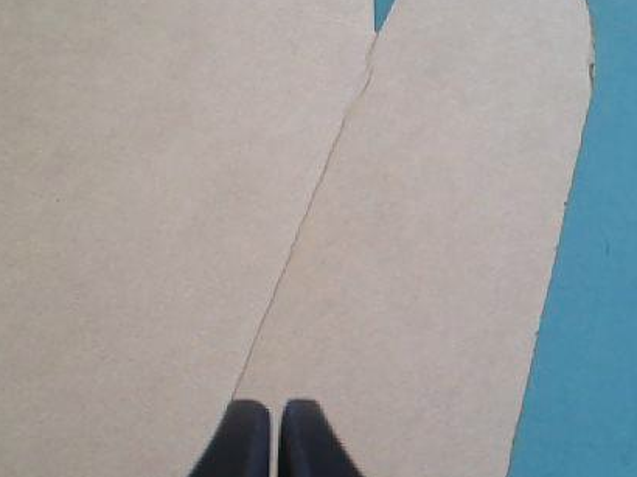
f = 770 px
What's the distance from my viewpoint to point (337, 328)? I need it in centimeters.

29.1 cm

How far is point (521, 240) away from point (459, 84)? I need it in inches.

3.3 in

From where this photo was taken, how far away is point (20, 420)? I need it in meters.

0.269 m

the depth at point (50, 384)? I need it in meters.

0.276 m

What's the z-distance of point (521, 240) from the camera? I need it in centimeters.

31.3 cm

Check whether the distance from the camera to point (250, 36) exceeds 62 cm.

No

